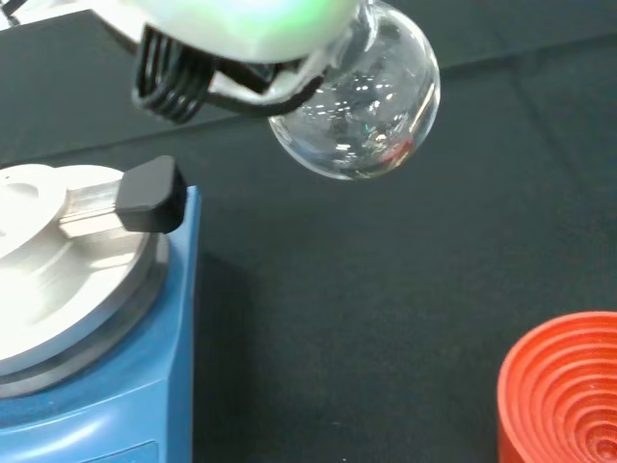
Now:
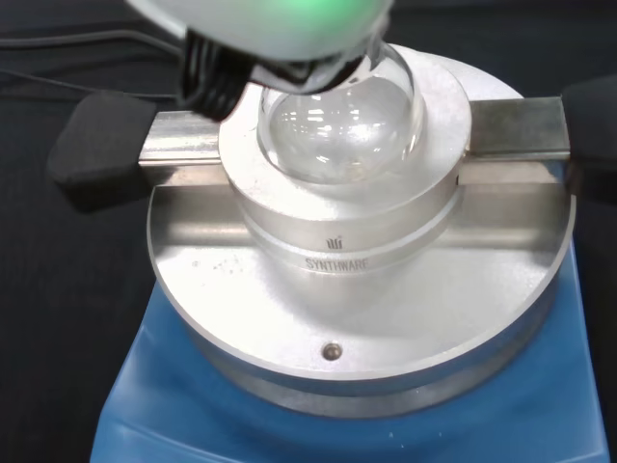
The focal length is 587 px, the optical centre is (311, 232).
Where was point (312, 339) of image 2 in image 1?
out of view
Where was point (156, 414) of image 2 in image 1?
out of view
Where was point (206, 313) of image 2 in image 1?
out of view
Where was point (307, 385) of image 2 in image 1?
out of view
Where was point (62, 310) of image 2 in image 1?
out of view
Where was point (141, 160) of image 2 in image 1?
out of view
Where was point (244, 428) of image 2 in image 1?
out of view
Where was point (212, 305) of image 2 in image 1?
out of view
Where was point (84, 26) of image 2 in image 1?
out of view
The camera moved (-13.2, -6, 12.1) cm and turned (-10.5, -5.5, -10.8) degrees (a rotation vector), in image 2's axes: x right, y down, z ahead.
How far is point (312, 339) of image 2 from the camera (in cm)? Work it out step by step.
Match in image 1: out of view, so can't triangulate
Estimated depth ≈ 17.4 cm
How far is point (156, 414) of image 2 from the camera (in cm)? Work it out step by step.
Match in image 1: out of view, so can't triangulate
Estimated depth ≈ 19.9 cm
